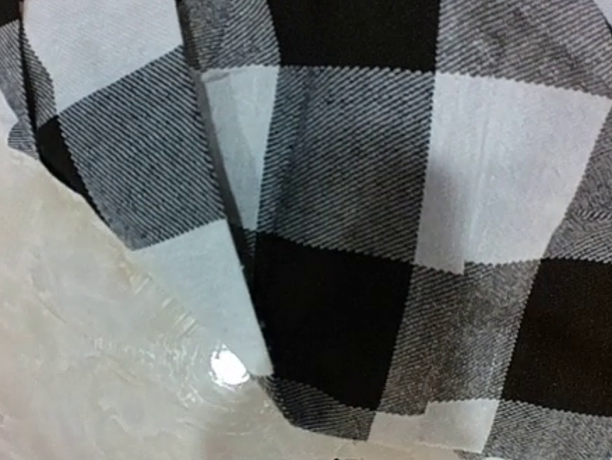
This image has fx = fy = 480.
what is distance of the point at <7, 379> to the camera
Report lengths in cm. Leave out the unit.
16.7
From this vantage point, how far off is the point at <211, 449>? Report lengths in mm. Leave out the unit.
154
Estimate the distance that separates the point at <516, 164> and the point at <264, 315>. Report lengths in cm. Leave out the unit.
6.9
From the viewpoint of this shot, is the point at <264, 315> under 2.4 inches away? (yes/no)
no
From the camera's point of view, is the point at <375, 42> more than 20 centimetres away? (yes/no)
no
